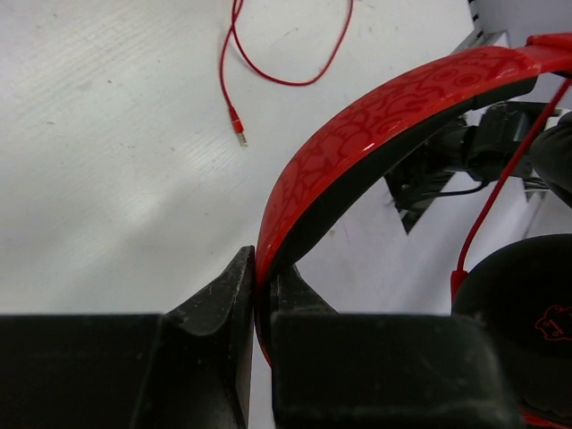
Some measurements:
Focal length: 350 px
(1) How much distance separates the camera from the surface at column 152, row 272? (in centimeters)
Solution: roughly 30.4 cm
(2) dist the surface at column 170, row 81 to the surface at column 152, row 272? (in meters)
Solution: roughly 0.163 m
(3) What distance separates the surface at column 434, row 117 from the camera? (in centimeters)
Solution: roughly 8.5 cm
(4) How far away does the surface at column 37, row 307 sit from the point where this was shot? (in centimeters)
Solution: roughly 25.8 cm
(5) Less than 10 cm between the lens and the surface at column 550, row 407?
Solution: no
